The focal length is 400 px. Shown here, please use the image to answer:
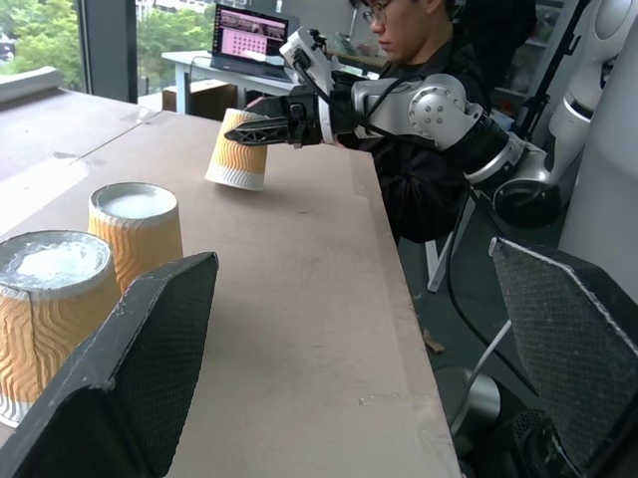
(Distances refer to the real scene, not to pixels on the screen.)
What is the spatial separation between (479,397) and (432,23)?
0.807 m

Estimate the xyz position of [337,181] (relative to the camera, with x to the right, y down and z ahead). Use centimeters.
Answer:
(2.6, -8.5, 58.5)

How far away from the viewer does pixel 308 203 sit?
0.499 meters

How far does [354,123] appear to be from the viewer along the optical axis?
399mm

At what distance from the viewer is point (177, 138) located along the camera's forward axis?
597 mm

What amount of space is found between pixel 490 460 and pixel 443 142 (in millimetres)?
316

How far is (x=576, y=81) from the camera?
35.2 centimetres

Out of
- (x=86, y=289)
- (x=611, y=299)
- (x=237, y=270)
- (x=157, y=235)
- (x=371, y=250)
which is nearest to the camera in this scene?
(x=611, y=299)

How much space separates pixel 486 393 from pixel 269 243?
0.290 m

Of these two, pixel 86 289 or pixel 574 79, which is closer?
pixel 86 289

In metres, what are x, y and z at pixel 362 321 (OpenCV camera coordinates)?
(0.035, 0.068, 0.326)

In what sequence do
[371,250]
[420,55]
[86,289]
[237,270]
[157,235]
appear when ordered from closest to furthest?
[86,289] → [157,235] → [237,270] → [371,250] → [420,55]

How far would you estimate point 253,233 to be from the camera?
40.7cm

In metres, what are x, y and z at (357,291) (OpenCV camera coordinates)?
(0.034, 0.048, 0.361)

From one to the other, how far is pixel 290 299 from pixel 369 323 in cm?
6.8

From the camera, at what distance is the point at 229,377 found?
0.807 feet

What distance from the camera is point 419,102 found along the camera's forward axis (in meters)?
0.379

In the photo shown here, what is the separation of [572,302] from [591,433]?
0.072 feet

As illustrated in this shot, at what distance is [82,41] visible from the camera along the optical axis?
1.324 meters

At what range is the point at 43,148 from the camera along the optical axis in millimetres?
468

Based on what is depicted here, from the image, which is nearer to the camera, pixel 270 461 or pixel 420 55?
pixel 270 461

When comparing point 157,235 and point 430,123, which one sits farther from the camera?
point 430,123

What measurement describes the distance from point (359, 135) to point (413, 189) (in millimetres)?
430
